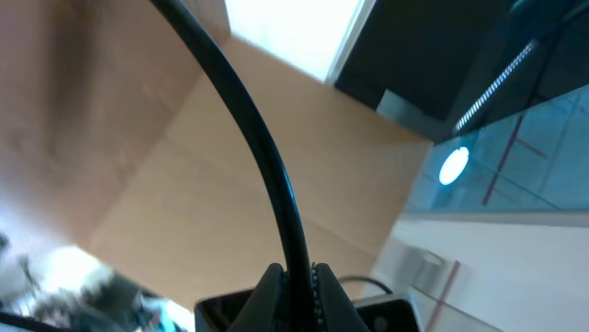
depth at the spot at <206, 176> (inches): 38.6
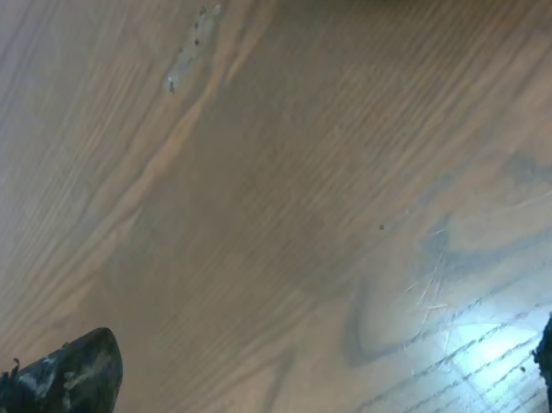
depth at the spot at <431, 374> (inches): 10.8
